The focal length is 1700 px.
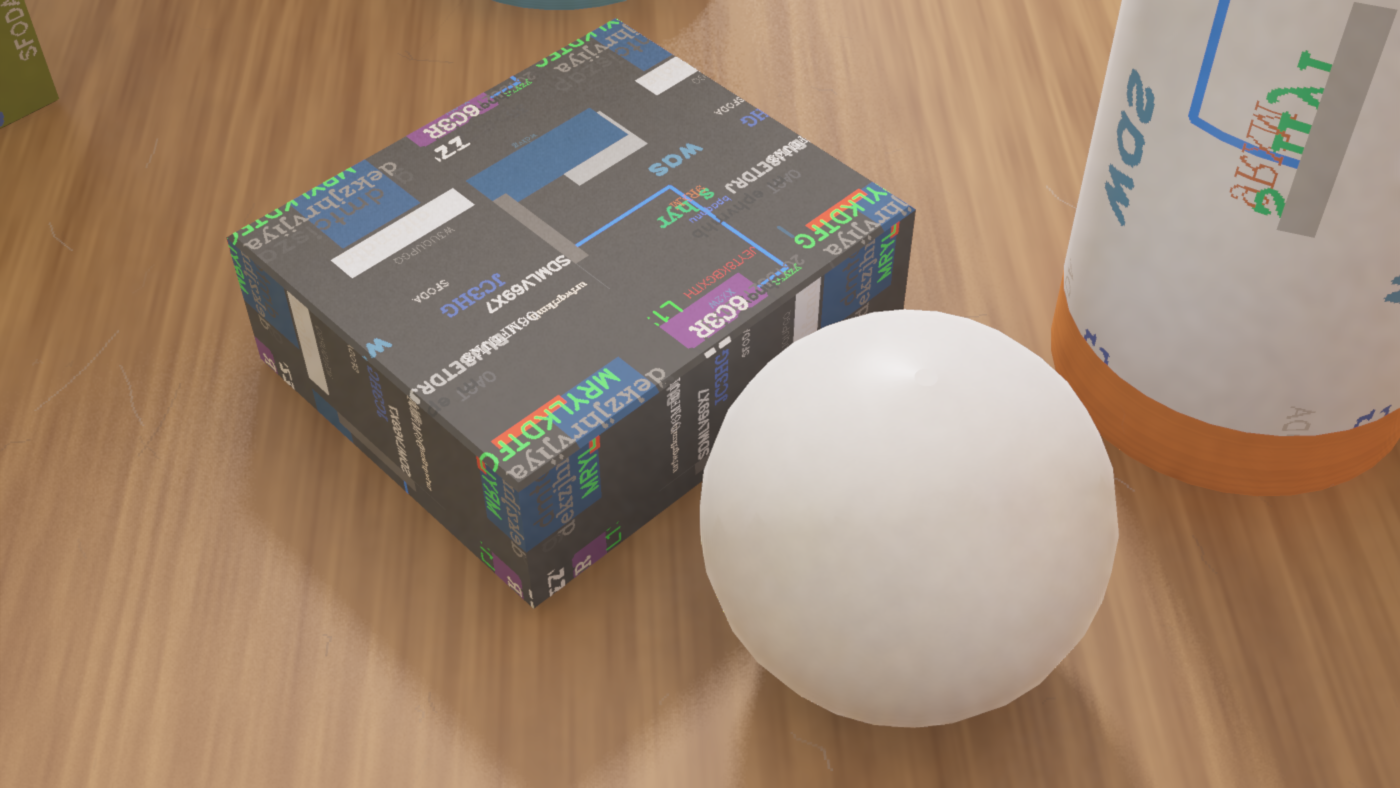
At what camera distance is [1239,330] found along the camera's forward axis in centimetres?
24.7

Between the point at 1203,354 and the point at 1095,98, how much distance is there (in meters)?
0.101

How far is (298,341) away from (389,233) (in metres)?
0.023

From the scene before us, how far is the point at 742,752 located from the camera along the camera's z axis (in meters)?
0.241

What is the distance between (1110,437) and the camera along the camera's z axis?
0.914 feet

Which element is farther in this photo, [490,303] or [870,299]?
[870,299]

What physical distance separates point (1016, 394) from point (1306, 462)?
77mm

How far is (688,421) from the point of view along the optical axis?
25.9 centimetres

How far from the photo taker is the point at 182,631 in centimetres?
25.5

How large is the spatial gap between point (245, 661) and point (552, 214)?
84 mm

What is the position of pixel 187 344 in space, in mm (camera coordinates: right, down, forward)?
(-89, -9, 295)

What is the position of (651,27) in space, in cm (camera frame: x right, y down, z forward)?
(-1.0, -7.7, 35.6)

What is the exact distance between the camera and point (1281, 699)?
0.247 m

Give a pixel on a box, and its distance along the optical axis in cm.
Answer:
(564,294), 26.1 cm

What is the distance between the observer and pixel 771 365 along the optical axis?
0.229m

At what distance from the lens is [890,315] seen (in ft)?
0.746

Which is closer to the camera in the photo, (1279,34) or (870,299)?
(1279,34)

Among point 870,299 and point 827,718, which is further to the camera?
point 870,299
